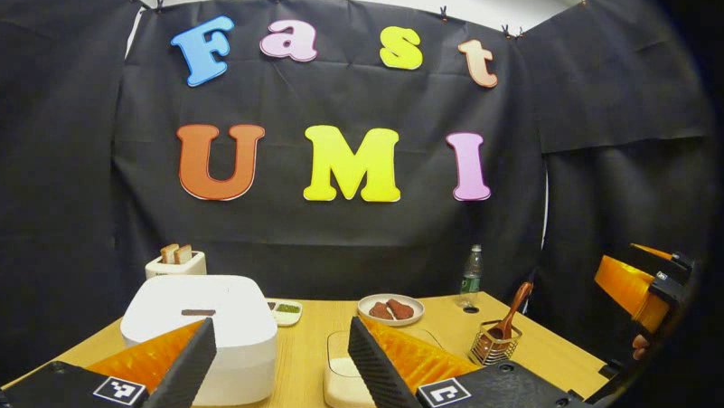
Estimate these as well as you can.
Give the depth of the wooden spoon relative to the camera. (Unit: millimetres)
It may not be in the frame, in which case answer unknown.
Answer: 532 millimeters
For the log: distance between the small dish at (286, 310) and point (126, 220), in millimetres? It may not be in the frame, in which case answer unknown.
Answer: 705 millimeters
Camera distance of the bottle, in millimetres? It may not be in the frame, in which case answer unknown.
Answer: 842 millimeters
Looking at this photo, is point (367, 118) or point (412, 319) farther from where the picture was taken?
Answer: point (367, 118)
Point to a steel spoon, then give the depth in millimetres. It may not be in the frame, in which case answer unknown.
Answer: unknown
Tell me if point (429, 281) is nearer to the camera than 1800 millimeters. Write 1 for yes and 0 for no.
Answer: 1
